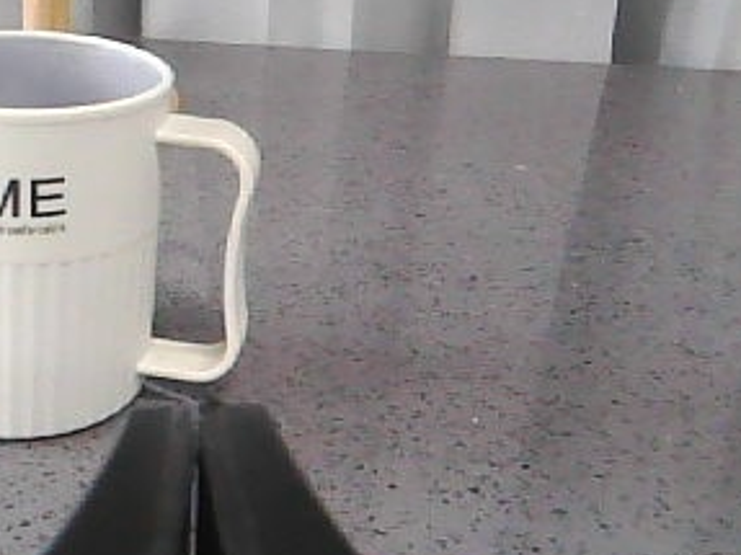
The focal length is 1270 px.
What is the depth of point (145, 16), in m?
0.756
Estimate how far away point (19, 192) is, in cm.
32.0
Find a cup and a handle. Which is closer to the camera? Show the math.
Cup: pixel (19, 143), depth ≈ 31.4 cm
Handle: pixel (184, 362), depth ≈ 37.1 cm
Comparison: 31.4 < 37.1
Answer: cup
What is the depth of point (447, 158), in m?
0.581
